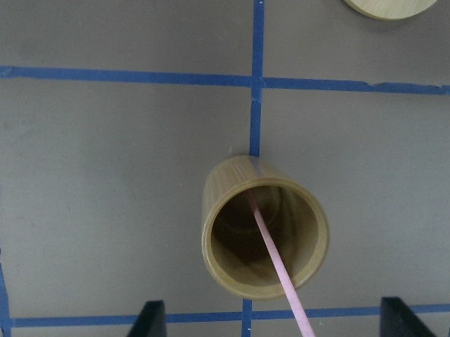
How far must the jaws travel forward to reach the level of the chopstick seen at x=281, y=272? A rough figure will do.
7 cm
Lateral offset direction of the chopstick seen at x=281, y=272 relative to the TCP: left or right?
right
